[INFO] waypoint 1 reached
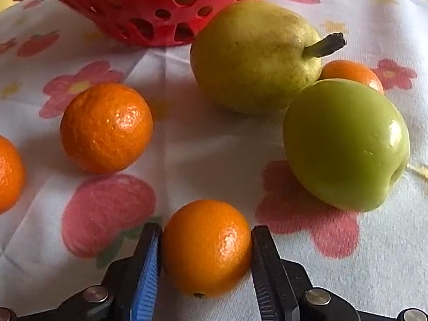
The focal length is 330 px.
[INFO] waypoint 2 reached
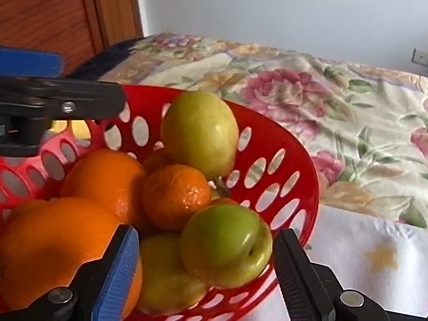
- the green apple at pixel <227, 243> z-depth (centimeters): 16.1
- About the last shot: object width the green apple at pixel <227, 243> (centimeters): 5.0
